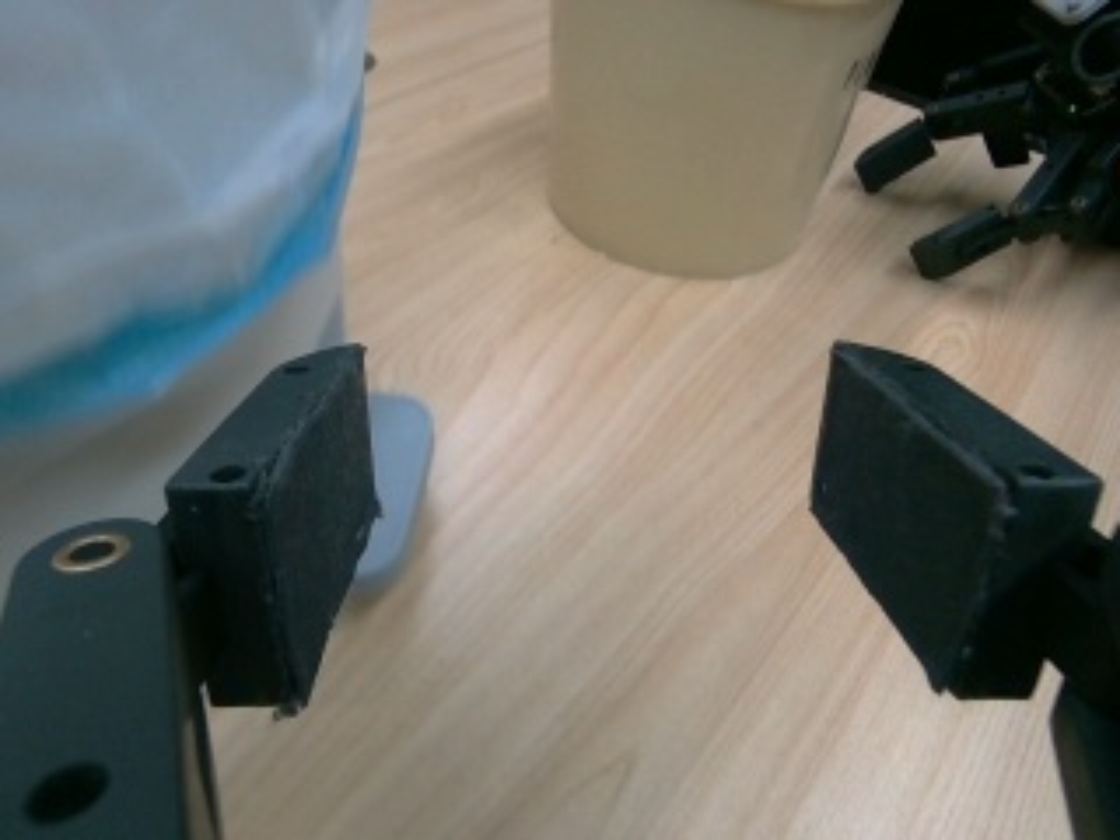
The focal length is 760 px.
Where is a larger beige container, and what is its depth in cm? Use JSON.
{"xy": [701, 85], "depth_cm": 29.1}
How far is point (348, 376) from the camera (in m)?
0.104
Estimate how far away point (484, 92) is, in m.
0.475
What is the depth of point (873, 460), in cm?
9.7
